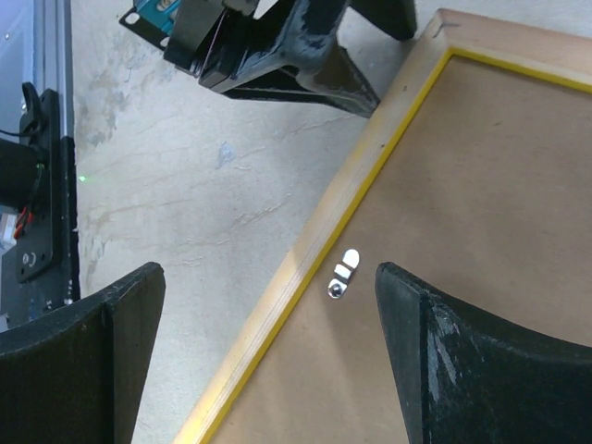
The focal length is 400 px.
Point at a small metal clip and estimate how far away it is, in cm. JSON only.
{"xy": [343, 268], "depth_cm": 18.3}
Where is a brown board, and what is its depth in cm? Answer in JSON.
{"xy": [510, 205], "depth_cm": 14.8}
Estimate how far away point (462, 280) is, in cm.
15.2
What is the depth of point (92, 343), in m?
0.09
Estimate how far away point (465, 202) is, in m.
0.16
